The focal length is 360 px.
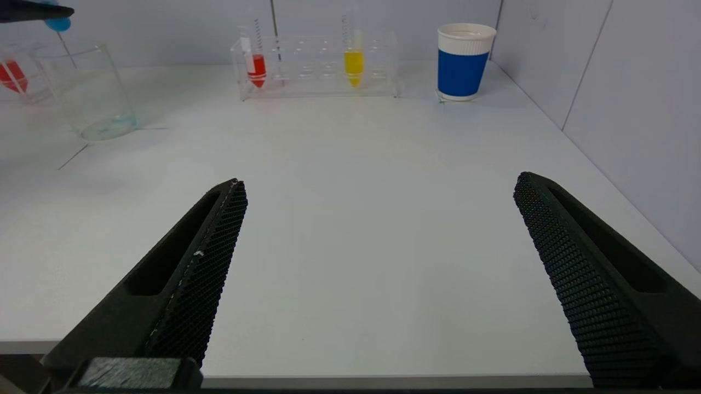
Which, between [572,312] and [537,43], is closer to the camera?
[572,312]

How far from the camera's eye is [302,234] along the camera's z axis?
308mm

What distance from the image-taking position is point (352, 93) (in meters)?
0.542

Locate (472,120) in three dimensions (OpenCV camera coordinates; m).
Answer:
(0.158, -0.108, 0.471)

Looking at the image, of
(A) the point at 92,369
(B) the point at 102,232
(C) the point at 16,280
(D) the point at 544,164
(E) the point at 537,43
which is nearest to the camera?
(A) the point at 92,369

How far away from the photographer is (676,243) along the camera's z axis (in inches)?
11.35

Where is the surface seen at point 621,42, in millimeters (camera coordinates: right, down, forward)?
(261, -155, 344)

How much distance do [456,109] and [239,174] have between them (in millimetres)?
308

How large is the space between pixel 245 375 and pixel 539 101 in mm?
500

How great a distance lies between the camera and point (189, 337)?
0.267 feet

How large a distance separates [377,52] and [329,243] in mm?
376

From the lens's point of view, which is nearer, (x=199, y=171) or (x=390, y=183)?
(x=390, y=183)

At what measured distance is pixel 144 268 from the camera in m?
0.086

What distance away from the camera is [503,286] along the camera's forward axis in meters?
0.259

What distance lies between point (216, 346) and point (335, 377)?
3.17 inches

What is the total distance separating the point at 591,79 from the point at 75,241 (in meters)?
0.537

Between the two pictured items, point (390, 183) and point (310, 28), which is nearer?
point (390, 183)

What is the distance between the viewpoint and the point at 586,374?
0.680ft

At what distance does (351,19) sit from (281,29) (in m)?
0.128

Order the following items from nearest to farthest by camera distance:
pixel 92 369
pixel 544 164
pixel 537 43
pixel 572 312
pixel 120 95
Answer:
1. pixel 92 369
2. pixel 572 312
3. pixel 544 164
4. pixel 120 95
5. pixel 537 43

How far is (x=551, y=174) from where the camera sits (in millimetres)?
371

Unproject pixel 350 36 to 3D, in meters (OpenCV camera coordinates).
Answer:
(-0.004, -0.299, 0.643)

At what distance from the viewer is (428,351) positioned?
0.727 feet
